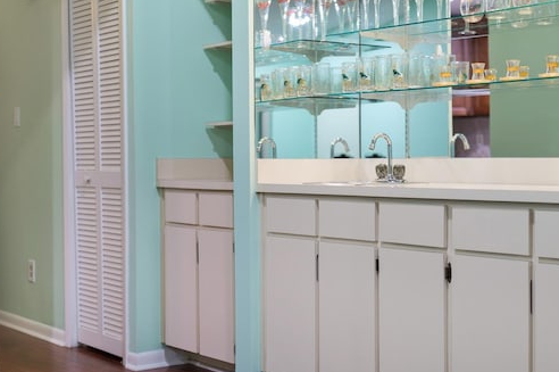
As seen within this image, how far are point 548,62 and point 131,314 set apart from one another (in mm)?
2383

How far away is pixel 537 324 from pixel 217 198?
1.78 m

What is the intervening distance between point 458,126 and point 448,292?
0.80m

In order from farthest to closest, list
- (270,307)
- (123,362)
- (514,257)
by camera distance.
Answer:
(123,362) → (270,307) → (514,257)

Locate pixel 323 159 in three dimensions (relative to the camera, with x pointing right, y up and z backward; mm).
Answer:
(200, 120, -4254)

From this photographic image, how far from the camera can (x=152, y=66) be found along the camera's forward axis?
4604 millimetres

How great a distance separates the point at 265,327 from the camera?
3961 millimetres

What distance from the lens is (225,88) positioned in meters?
4.90

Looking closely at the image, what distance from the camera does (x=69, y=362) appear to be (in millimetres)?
4707

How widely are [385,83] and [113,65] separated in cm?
159

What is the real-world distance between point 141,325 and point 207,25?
1.56 m

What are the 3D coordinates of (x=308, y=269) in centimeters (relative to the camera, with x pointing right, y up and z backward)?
(12, -33, -374)

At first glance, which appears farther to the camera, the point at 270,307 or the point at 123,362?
the point at 123,362

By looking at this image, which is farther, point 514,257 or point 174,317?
point 174,317

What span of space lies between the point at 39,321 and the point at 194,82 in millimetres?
1738

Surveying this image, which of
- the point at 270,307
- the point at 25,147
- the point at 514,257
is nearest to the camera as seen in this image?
the point at 514,257

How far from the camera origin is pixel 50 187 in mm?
5243

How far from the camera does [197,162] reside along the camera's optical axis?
15.6 ft

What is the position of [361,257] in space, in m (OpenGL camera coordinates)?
(0.31, -0.27, -3.50)

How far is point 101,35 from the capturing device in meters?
4.80

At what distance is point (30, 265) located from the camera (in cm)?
548

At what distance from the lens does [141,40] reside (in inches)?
180

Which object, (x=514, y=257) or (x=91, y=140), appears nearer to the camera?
(x=514, y=257)
